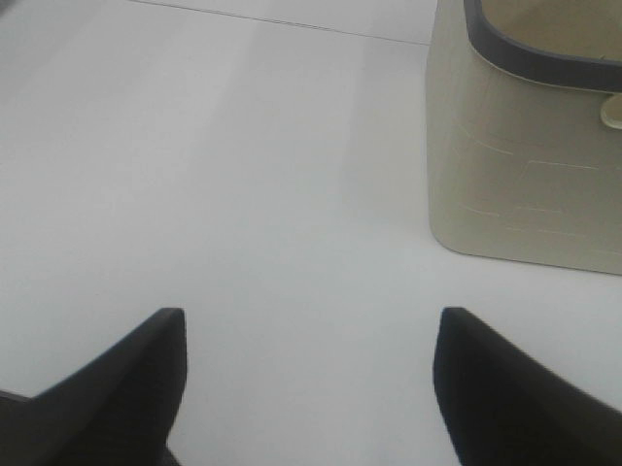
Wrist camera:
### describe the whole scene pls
The view looks down on a mostly bare white surface. A beige container with a dark rim is cut off by the right edge, and two dark gripper fingers poke in from the bottom. Nothing is held between the fingers.

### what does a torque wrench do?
It tightens a fastener to a set torque.

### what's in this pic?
A white surface with part of a beige, dark-rimmed container at the upper right and two dark gripper fingers at the bottom.

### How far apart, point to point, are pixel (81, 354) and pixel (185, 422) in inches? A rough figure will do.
4 inches

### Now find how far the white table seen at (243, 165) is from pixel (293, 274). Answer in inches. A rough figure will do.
6 inches

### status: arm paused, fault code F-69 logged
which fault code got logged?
F-69

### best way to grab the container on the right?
pinch its rim from above

